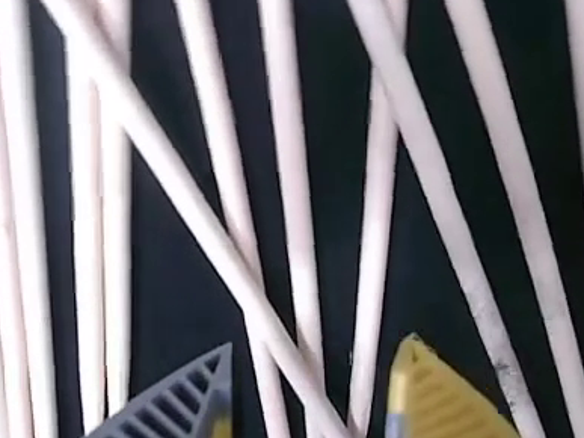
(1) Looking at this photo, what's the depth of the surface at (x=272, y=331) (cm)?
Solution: Somewhere near 14.7cm.
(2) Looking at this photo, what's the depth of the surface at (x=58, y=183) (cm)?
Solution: Somewhere near 13.6cm.
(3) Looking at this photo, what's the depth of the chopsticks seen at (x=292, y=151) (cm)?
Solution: Somewhere near 12.9cm.
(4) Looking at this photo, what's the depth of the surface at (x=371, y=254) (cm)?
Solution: Somewhere near 14.2cm.
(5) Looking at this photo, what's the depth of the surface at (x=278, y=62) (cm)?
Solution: Somewhere near 12.2cm.
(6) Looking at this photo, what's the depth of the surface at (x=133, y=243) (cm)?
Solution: Somewhere near 14.5cm.
